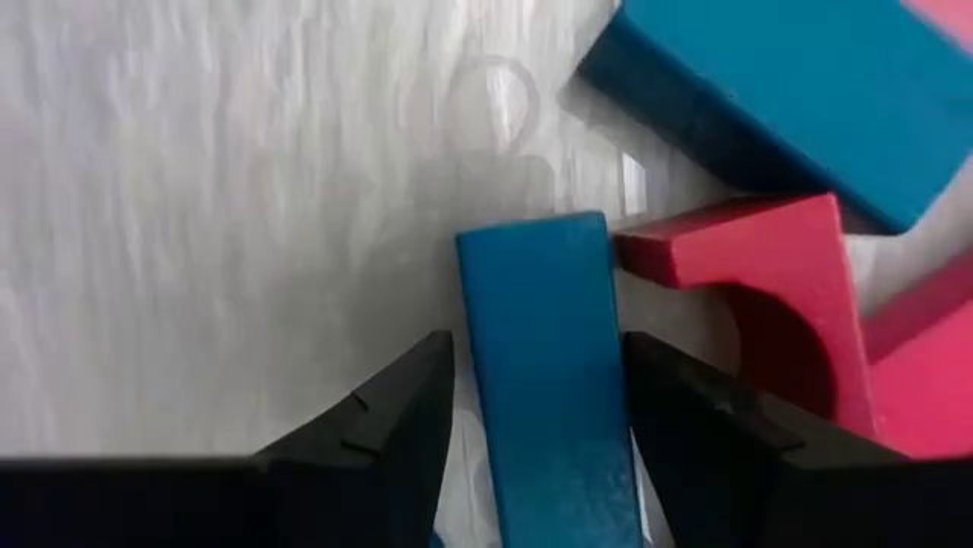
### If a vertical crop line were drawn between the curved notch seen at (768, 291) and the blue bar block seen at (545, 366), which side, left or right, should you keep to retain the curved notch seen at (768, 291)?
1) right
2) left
1)

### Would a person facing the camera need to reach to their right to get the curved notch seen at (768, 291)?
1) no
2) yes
1)

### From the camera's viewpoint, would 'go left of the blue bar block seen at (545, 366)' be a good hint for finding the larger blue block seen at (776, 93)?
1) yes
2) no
2)

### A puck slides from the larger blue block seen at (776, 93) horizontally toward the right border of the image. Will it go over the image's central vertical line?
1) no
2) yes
1)

